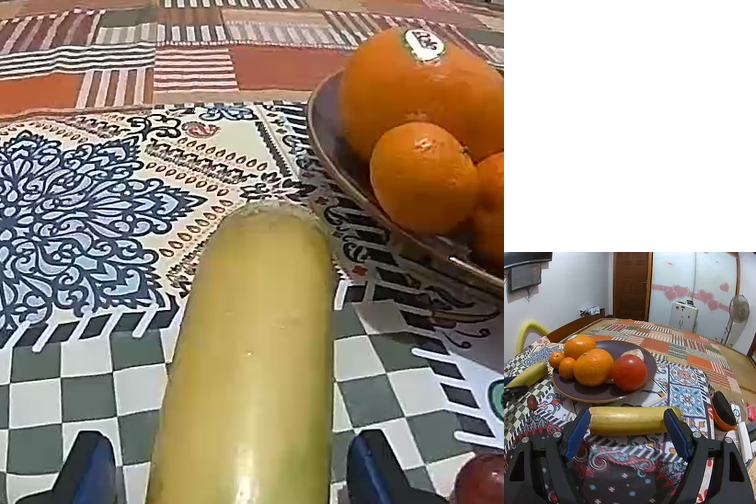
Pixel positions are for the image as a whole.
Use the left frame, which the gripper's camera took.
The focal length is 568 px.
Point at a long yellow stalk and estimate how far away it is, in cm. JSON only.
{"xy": [247, 435], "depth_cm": 10.4}
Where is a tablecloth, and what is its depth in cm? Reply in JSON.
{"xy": [13, 408], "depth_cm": 14.4}
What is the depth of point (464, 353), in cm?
16.2
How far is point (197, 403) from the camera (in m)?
0.111
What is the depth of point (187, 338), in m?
0.126
